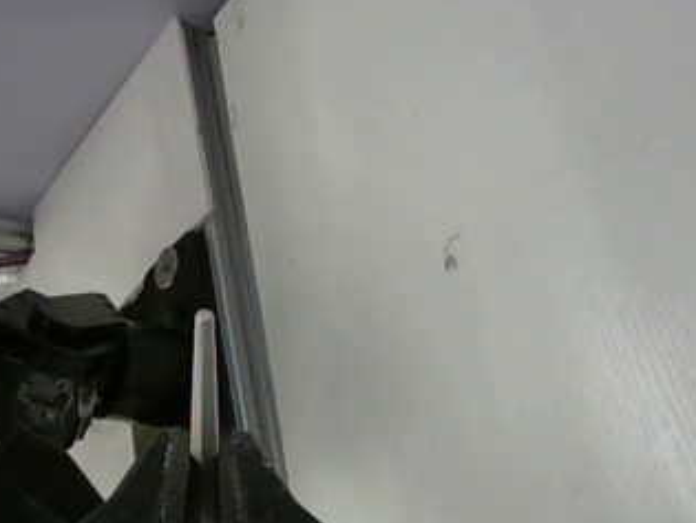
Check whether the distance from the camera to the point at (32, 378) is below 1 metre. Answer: yes
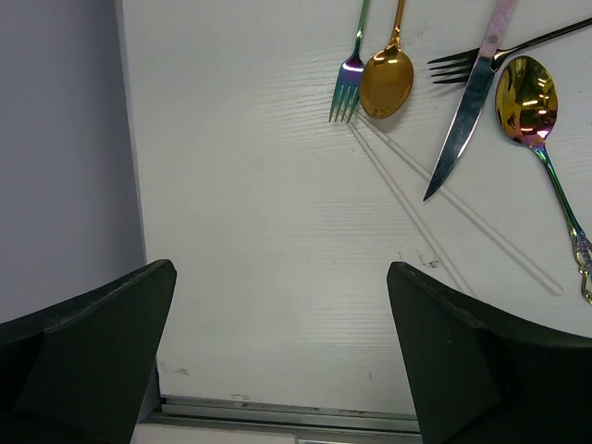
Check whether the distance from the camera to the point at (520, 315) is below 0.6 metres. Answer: yes
